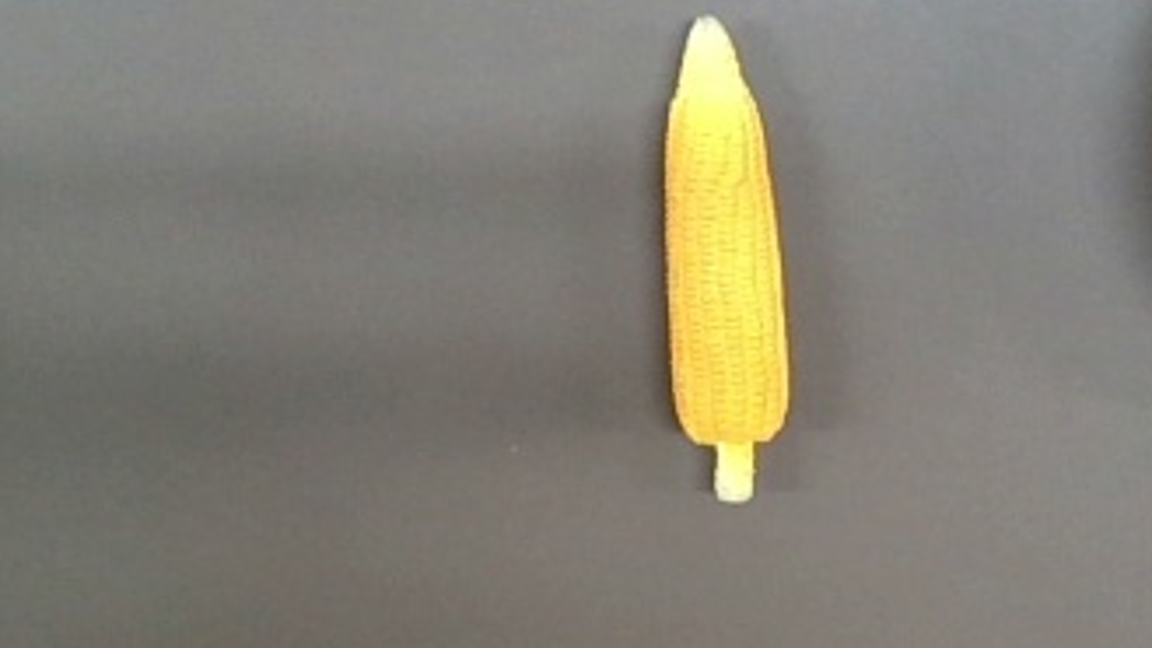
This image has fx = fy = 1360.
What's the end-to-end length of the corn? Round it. Roughly 21 centimeters.
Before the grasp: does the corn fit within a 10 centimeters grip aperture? Yep.
